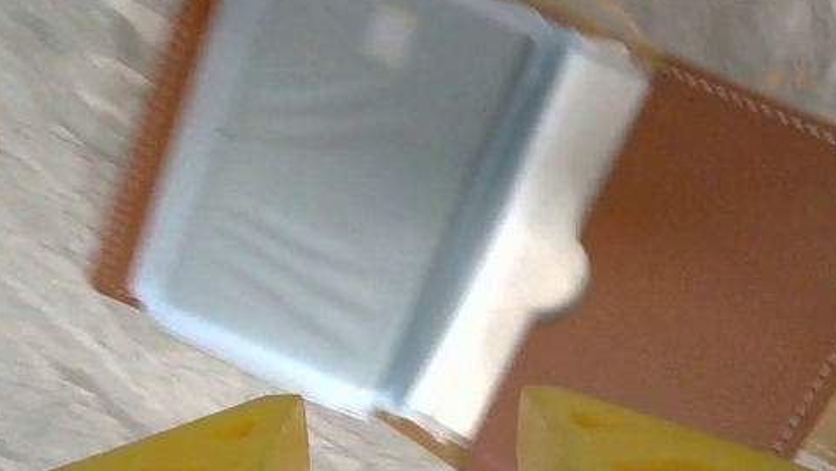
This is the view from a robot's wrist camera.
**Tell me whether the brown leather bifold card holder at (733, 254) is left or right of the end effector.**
right

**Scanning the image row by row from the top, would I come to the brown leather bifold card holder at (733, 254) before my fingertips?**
yes

